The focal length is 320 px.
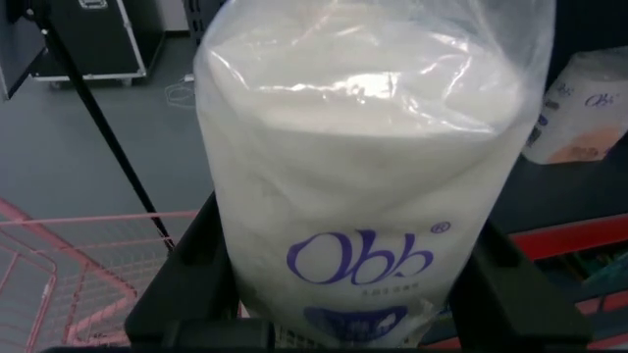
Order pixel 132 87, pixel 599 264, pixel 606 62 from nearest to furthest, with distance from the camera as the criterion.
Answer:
1. pixel 606 62
2. pixel 599 264
3. pixel 132 87

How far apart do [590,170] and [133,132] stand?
2.275 meters

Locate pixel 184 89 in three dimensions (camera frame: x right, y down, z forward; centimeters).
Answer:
(-97.0, -70.1, 245.8)

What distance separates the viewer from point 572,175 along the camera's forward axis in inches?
20.74

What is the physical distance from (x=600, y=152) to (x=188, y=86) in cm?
249.4

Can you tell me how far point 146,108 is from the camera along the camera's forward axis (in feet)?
7.480

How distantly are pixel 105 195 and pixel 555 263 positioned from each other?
78.22 inches

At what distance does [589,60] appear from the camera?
453mm

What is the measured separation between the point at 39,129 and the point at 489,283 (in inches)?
106.04

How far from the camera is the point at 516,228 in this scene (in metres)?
0.434

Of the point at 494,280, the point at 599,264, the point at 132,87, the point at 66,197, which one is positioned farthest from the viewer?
the point at 132,87

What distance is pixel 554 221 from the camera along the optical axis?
17.78 inches

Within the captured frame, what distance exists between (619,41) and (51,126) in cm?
269.8

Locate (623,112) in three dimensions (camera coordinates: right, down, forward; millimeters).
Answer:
(469, -104, 478)

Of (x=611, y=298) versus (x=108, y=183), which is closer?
(x=611, y=298)

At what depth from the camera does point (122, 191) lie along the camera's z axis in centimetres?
174.6

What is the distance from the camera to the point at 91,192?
1733mm

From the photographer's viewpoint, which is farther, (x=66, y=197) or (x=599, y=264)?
(x=66, y=197)

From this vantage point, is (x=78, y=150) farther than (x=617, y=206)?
Yes

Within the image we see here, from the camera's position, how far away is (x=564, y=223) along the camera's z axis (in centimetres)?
45.0

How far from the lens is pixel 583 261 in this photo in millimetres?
847

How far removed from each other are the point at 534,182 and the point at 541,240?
11.1cm

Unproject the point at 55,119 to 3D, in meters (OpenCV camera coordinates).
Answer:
(-1.721, -0.418, 2.148)
